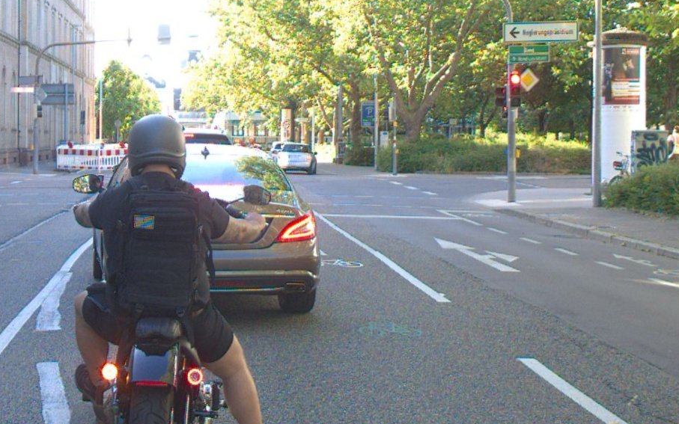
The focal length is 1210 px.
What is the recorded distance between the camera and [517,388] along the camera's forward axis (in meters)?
7.83

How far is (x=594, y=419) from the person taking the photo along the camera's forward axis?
699 centimetres

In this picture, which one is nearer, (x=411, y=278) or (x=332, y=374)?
(x=332, y=374)

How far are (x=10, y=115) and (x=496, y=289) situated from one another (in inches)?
1842

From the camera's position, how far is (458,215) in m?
25.6

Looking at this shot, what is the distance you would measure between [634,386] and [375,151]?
53679 mm

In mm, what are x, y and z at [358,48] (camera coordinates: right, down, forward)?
(912, -7224, 55886)

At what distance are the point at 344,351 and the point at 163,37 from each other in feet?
143

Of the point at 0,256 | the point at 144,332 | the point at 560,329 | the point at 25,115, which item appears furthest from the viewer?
the point at 25,115

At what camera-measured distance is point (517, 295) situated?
12.3m

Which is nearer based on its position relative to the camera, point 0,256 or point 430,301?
point 430,301

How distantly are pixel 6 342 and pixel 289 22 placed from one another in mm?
62869

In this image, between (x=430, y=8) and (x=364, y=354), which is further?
(x=430, y=8)

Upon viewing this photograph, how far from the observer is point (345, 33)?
192 ft

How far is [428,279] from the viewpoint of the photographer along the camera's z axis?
13602mm

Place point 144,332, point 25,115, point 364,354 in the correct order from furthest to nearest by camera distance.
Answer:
point 25,115 → point 364,354 → point 144,332

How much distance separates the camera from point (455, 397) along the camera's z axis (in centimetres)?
742

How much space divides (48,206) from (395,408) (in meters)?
20.7

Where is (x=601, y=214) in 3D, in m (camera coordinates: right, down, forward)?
(5.21, 0.03, 24.85)

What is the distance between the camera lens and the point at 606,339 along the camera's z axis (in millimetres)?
9842

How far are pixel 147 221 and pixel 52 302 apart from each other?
670 centimetres

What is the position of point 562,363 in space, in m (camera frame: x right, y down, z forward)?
(1.55, 1.01, 8.73)

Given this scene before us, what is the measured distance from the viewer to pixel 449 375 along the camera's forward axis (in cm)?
804
